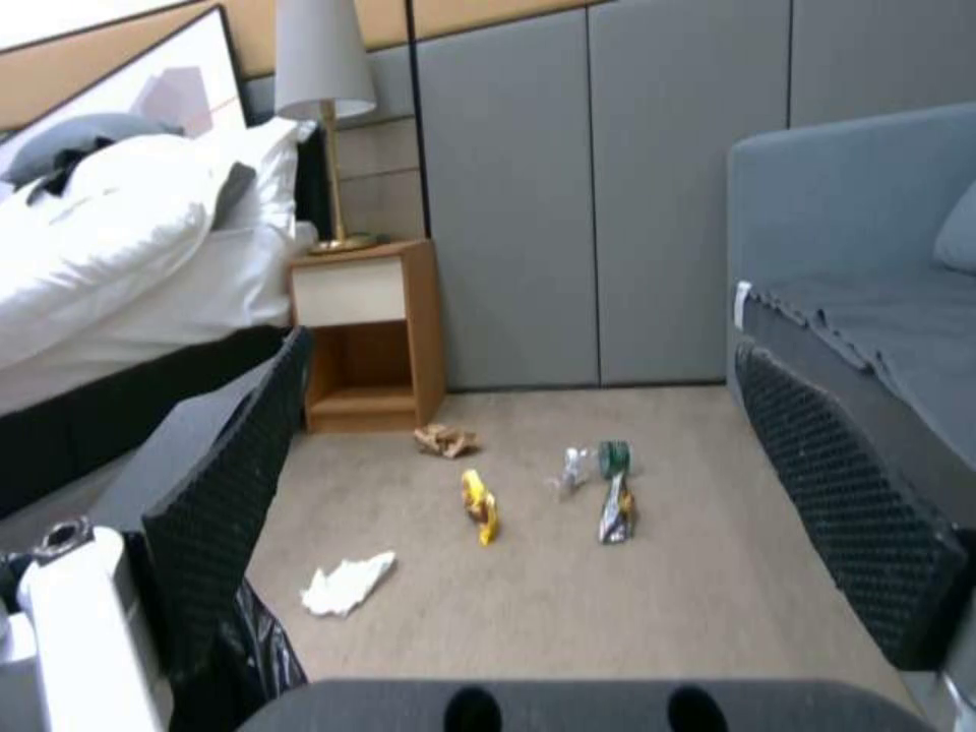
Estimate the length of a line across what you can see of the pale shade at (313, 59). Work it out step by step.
Physical size: about 25.6 cm
Opposite edges: (277, 59), (366, 59)
Size in pixels = 366 - 277 = 89 px
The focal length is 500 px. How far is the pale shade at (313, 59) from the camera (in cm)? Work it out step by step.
Depth = focal length * physical size / size in pixels = 500 * 25.6 / 89 = 143.8 cm
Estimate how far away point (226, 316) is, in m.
1.290
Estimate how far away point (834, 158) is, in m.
1.251
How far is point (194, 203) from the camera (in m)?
1.208
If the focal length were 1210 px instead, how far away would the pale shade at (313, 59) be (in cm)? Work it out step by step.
Depth = focal length * physical size / size in pixels = 1210 * 25.6 / 89 = 348.0 cm
